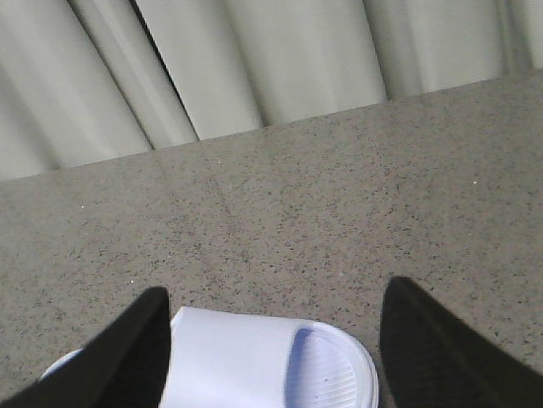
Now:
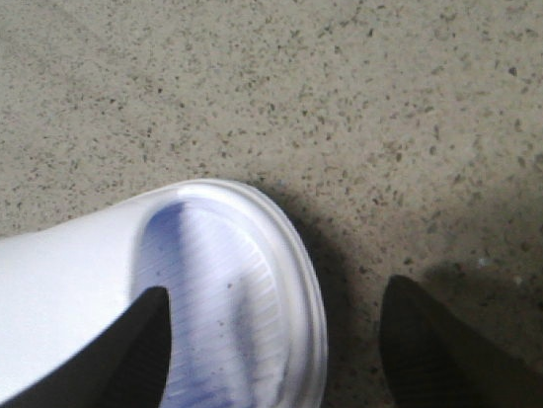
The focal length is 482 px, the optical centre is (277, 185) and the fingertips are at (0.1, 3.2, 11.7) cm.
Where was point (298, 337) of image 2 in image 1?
[363, 406]
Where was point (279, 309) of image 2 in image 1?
[355, 393]
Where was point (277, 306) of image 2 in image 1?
[354, 392]
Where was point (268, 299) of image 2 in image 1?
[349, 388]
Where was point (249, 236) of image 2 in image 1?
[346, 357]
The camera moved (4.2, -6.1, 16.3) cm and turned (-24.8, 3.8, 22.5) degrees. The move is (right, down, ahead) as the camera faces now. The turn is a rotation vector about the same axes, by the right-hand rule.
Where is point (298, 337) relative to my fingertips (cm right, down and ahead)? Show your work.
In image 1: (363, 406)
Lens distortion: small
Without the rotation = (363, 406) rotated by (24.8, -3.8, -22.5) degrees = (357, 149)
Shift in y = 149 - 337 = -188 px
Pixels from centre = 149 - 185 = -36 px
Depth = (focal length × move down - pixels from centre × move ahead) / shift = (482 × (-6.1) - (-36) × 16.3) / (-188) = (-2940.2 - (-586.8)) / (-188) = -2353.4 / (-188) = 12.5 cm
Right of the camera = (x - centre x) × depth / focal length = (298 - 277) × 12.5 / 482 = 0.5 cm
Down from the camera = (y - centre y) × depth / focal length = (337 - 185) × 12.5 / 482 = 3.9 cm
From the fingertips = (right, down, depth) - fingertips = (0.5, 3.9, 12.5) - (0.1, 3.2, 11.7) = (0.4, 0.7, 0.8) cm
Between the fingers? yes
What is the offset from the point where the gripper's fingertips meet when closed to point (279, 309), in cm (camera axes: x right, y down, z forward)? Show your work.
In image 1: (355, 393)
Lens distortion: small
Without the rotation = (355, 393) rotated by (24.8, -3.8, -22.5) degrees = (347, 142)
Shift in y = 142 - 309 = -167 px
Pixels from centre = 142 - 185 = -43 px
Depth = (focal length × move down - pixels from centre × move ahead) / shift = (482 × (-6.1) - (-43) × 16.3) / (-167) = (-2940.2 - (-700.9)) / (-167) = -2239.3 / (-167) = 13.4 cm
Right of the camera = (x - centre x) × depth / focal length = (279 - 277) × 13.4 / 482 = 0.1 cm
Down from the camera = (y - centre y) × depth / focal length = (309 - 185) × 13.4 / 482 = 3.4 cm
From the fingertips = (right, down, depth) - fingertips = (0.1, 3.4, 13.4) - (0.1, 3.2, 11.7) = (0.0, 0.2, 1.7) cm
Between the fingers? maybe
